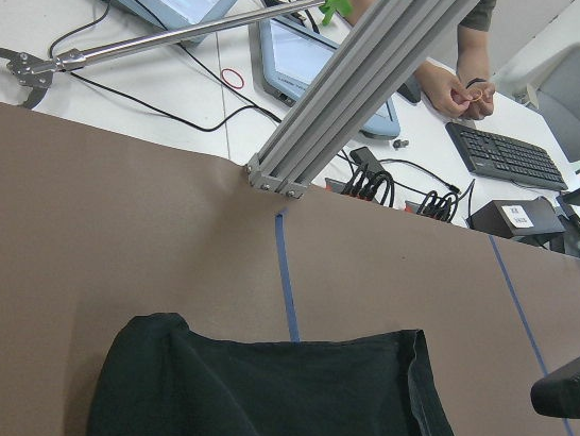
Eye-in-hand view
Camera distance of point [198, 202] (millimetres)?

490

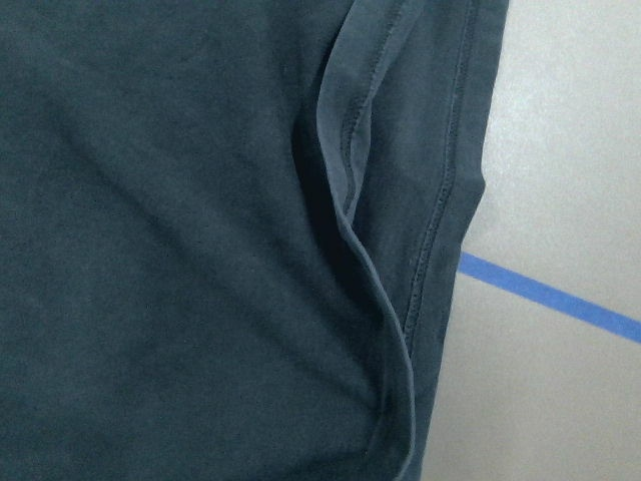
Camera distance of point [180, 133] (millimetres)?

207

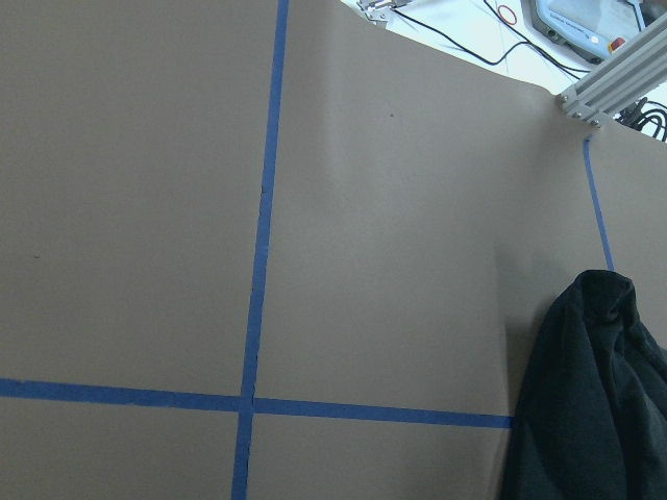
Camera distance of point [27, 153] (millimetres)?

324

